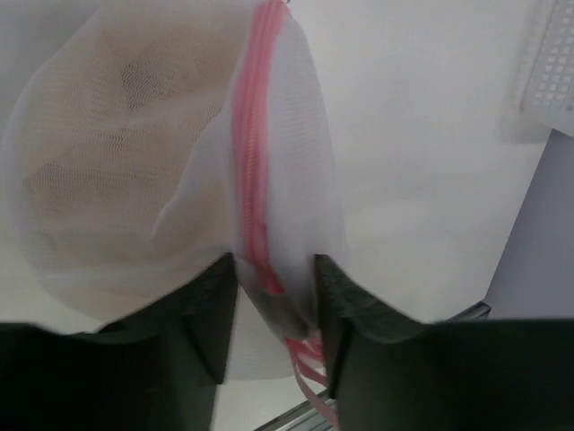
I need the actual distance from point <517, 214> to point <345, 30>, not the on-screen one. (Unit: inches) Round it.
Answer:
22 inches
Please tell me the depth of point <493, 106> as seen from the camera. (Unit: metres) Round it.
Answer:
0.44 metres
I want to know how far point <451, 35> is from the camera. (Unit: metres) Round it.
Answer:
0.34 metres
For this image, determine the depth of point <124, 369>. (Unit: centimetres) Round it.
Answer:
5 centimetres
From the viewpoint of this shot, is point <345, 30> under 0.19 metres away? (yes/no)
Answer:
no
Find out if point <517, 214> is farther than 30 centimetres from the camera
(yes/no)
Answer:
yes
